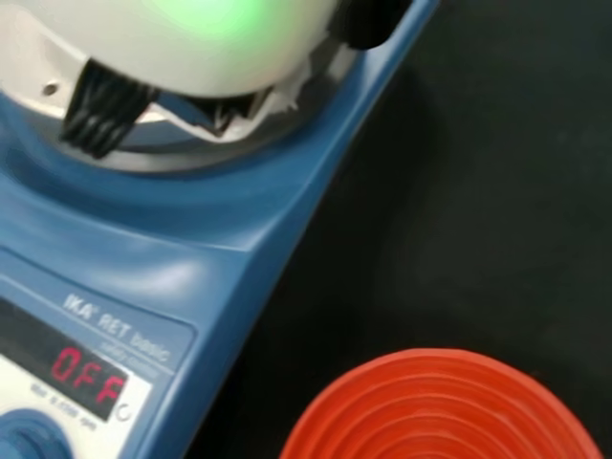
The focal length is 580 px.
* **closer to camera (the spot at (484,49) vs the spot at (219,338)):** the spot at (219,338)
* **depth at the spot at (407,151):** 0.271 meters
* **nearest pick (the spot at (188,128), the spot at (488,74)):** the spot at (188,128)
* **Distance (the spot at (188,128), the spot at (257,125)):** 0.025 meters
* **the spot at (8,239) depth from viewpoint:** 0.214 meters
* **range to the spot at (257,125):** 0.200 meters
